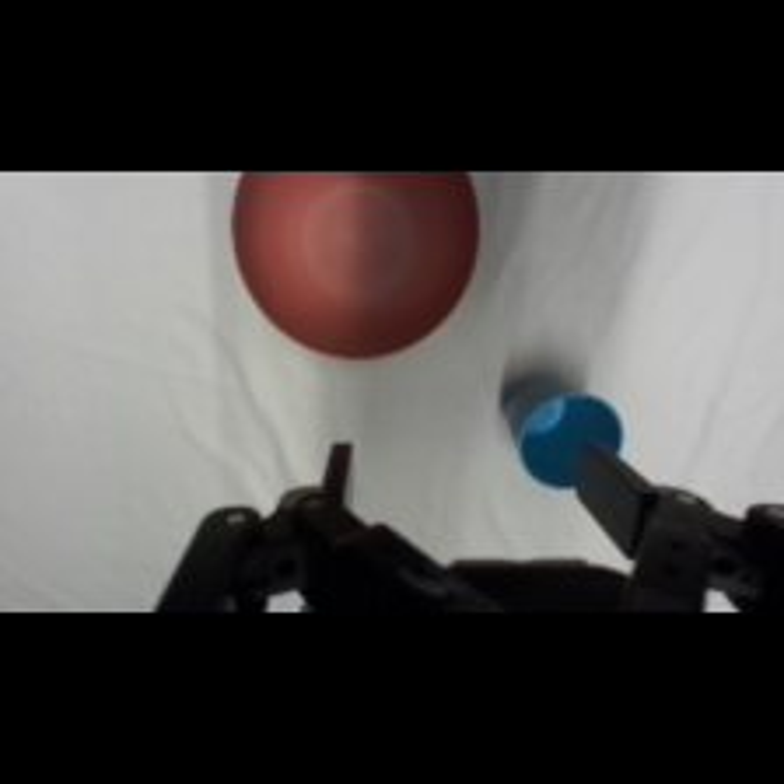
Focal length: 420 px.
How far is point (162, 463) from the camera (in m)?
0.419
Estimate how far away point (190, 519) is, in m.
0.438
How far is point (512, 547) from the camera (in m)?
0.450
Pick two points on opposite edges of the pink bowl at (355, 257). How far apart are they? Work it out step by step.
Real size ≈ 17.3 cm
Edges: (239, 266), (470, 266)
Size in the image = 470 - 239 = 231 px
